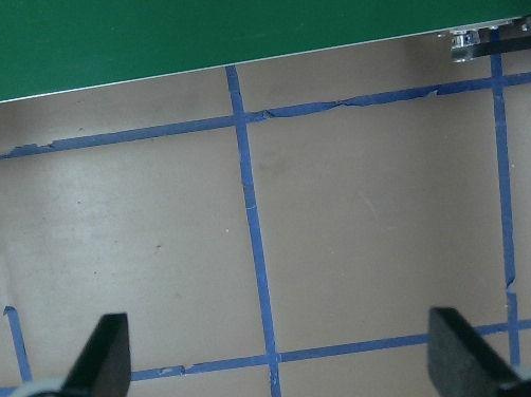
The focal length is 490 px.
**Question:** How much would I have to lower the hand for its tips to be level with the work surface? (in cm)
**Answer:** 30.1 cm

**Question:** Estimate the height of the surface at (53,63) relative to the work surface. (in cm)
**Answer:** 7.3 cm

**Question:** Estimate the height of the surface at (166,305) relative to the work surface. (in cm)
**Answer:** 0.0 cm

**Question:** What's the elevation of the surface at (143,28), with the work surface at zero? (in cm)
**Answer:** 7.3 cm

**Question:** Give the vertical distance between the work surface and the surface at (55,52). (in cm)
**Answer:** 7.3 cm

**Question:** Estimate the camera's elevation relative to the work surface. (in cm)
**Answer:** 45.1 cm

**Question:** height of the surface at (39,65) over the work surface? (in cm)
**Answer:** 7.3 cm

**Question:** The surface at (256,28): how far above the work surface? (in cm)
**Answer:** 7.4 cm

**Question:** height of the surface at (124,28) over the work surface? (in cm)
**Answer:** 7.2 cm

